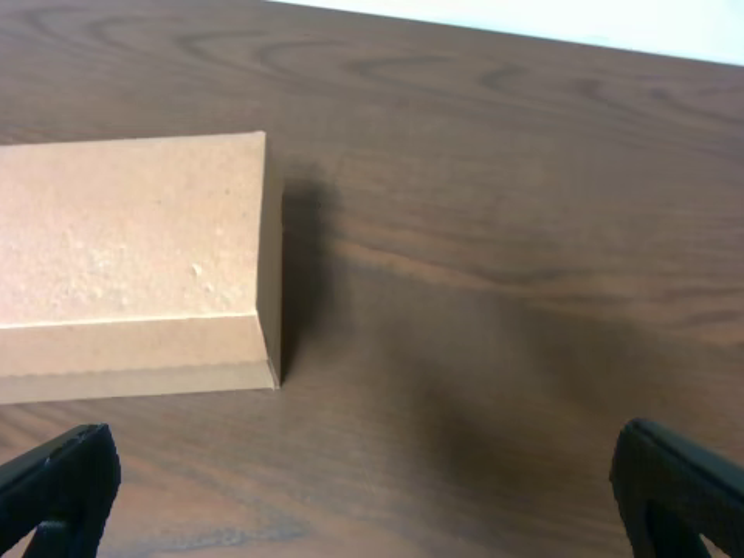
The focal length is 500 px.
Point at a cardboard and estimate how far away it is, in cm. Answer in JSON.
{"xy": [75, 281], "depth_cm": 25.0}
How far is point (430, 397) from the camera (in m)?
0.325
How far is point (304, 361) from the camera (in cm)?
33.9
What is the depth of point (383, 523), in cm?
28.4
